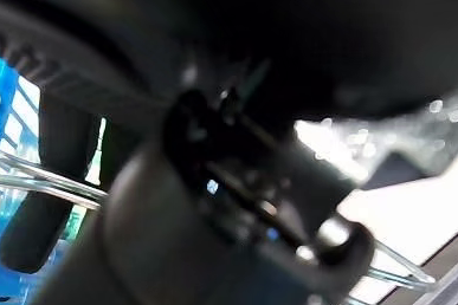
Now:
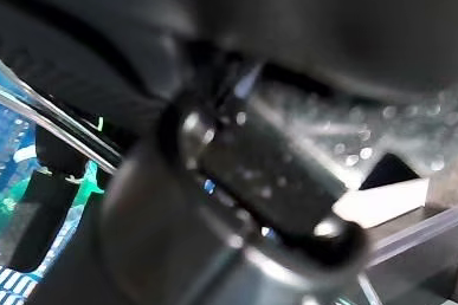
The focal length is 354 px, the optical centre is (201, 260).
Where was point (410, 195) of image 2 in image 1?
out of view
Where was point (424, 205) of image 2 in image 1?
out of view
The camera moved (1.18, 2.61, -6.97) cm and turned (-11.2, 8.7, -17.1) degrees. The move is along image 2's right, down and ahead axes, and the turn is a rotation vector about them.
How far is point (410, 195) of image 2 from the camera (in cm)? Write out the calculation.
In image 1: out of view, so can't triangulate
Estimated depth: about 106.9 cm
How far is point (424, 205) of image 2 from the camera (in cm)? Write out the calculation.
In image 1: out of view, so can't triangulate
Estimated depth: about 111.8 cm
